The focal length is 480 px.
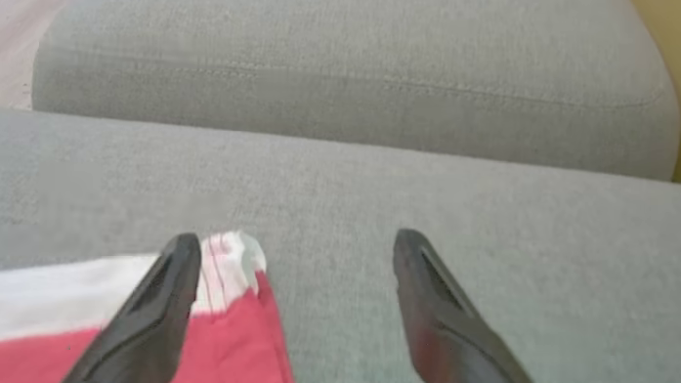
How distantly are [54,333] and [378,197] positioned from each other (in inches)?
5.54

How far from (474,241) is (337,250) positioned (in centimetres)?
5.7

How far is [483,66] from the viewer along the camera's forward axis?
1.212ft

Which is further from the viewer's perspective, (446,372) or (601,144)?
(601,144)

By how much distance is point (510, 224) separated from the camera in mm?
214

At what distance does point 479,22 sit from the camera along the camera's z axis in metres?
0.392

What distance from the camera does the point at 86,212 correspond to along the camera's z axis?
0.629 feet

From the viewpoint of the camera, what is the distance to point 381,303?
171 mm

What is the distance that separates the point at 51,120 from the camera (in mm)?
261

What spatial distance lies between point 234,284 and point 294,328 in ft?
0.085

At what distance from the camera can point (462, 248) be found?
198mm

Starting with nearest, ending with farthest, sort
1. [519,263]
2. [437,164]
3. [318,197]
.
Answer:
[519,263], [318,197], [437,164]

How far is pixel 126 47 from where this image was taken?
38.2 cm

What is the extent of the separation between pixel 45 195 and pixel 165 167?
0.054 metres

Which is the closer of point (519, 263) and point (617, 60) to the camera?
point (519, 263)

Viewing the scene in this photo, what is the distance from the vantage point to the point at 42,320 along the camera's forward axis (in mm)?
147

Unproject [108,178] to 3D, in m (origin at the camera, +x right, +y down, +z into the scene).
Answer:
(-0.108, -0.006, 0.214)

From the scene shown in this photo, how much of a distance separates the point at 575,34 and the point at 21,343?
41.9 centimetres

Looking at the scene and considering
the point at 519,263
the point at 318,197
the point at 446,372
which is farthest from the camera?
the point at 318,197

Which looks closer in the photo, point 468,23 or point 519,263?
point 519,263

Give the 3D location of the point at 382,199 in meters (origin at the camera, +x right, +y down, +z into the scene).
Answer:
(0.018, 0.004, 0.221)

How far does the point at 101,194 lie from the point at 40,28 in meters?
1.167

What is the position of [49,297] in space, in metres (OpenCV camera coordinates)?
(-0.100, 0.037, 0.155)
